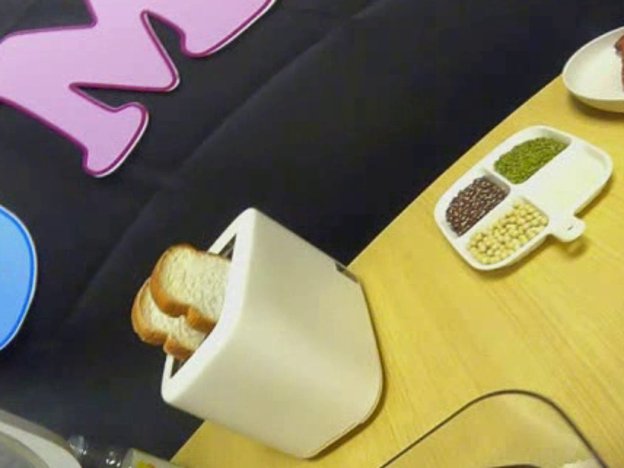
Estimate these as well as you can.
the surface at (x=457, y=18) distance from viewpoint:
23.5in.
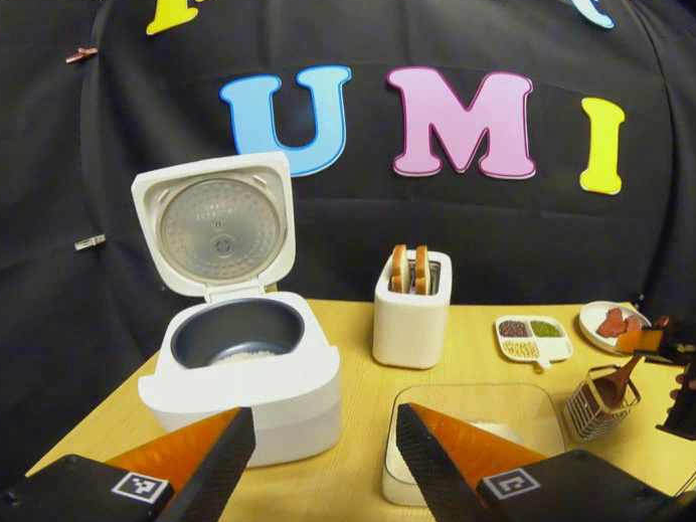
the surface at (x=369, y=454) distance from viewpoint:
14.3in.
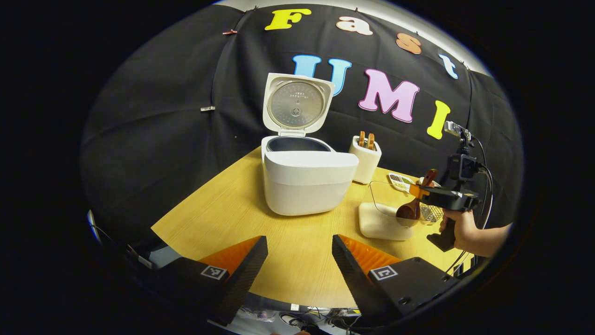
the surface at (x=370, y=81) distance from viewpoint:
24.1in.
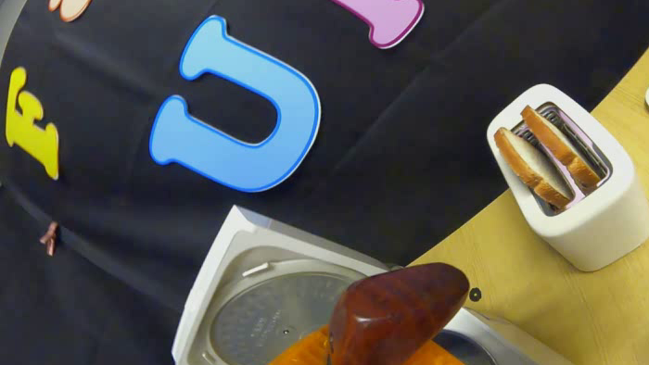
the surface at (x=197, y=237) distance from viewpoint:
23.4in.
